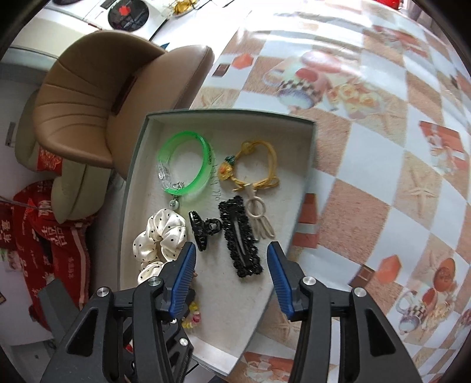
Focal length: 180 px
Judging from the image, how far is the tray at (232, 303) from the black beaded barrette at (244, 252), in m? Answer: 0.069 m
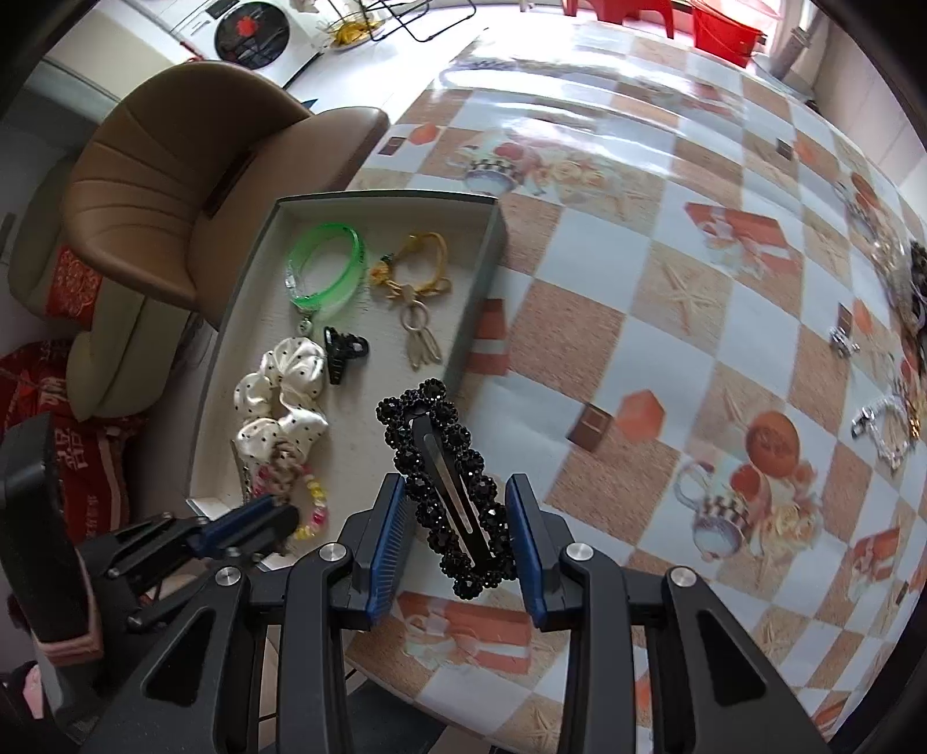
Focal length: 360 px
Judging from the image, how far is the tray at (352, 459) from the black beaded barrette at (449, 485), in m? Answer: 0.138 m
